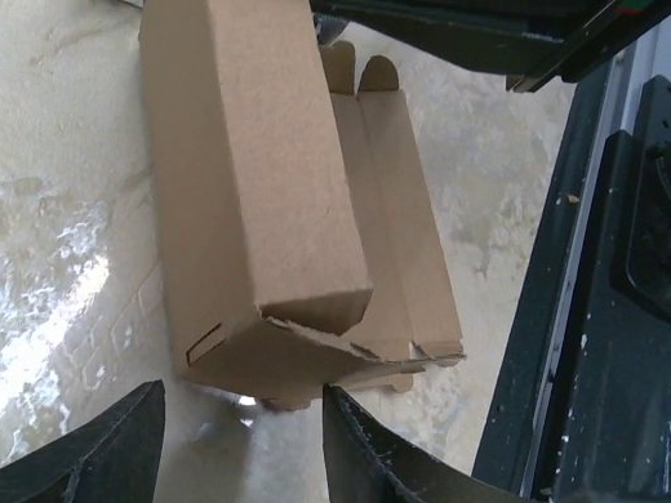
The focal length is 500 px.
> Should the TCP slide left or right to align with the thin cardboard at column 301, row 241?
right
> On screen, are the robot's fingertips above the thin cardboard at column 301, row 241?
no
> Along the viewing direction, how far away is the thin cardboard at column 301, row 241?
9.6cm
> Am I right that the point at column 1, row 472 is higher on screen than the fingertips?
no
